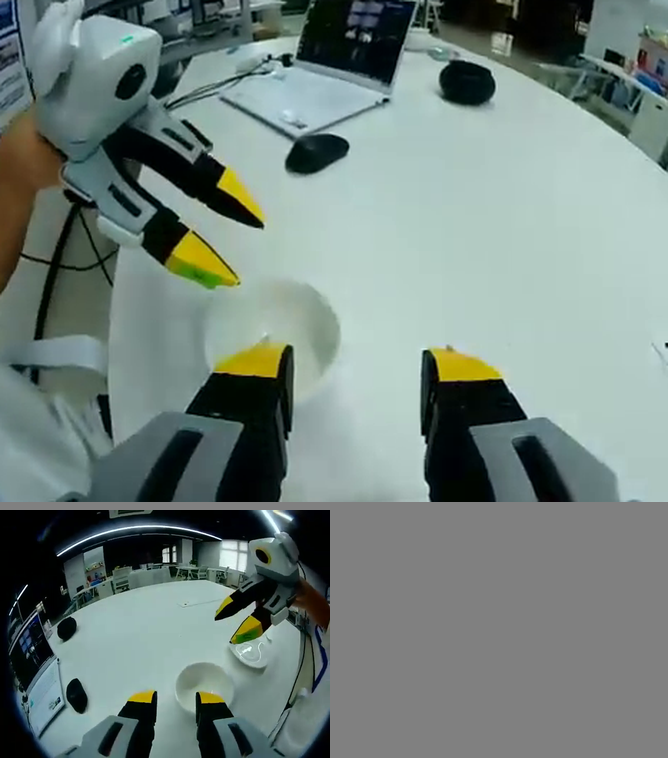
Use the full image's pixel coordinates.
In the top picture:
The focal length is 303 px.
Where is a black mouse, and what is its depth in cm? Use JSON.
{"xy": [318, 154], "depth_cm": 42.6}
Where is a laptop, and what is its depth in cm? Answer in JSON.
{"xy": [335, 55], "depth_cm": 67.5}
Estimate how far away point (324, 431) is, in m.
0.188
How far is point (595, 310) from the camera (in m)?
0.255
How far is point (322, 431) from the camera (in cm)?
18.8
